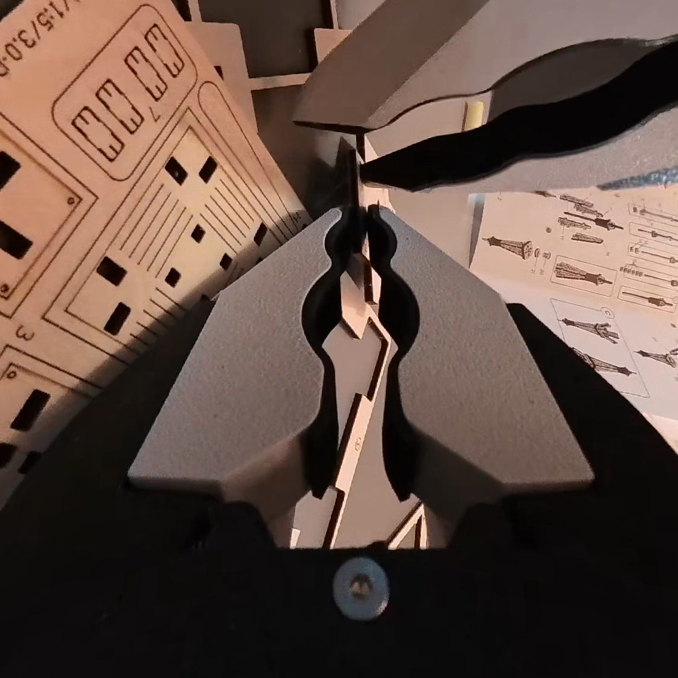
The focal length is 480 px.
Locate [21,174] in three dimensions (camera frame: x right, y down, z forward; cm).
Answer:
(-4.8, -2.6, 7.1)

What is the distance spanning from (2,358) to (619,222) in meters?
0.37

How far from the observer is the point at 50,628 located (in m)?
0.05

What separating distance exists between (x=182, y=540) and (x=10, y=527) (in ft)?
0.07

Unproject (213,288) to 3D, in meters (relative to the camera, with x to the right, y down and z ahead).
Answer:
(-0.028, -0.013, 0.109)

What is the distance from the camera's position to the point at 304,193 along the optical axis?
0.452 feet

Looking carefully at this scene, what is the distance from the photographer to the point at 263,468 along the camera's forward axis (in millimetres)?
71

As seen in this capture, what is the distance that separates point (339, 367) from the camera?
0.17 metres

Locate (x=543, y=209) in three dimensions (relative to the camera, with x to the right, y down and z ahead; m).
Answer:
(0.144, -0.094, 0.319)

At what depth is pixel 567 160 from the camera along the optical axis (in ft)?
0.35

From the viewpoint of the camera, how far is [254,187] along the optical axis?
0.11 metres

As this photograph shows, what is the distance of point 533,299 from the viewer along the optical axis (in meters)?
0.32

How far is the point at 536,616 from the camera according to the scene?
0.05 metres

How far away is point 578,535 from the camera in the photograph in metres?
0.06
